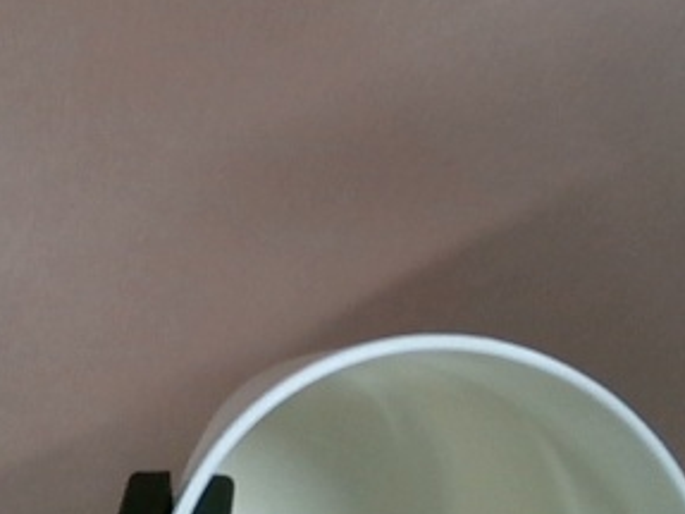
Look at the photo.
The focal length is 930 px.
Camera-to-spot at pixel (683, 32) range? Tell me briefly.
Depth: 30.3 cm.
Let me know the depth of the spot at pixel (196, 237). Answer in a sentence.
It's about 28.3 cm away.
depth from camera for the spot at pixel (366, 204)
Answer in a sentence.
I'd estimate 29.0 cm.
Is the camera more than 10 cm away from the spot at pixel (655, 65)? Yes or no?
yes
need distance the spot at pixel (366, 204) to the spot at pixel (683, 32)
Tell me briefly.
11.5 cm
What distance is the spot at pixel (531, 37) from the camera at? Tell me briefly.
About 29.5 cm from the camera.
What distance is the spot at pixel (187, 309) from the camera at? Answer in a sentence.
It's roughly 28.4 cm from the lens.
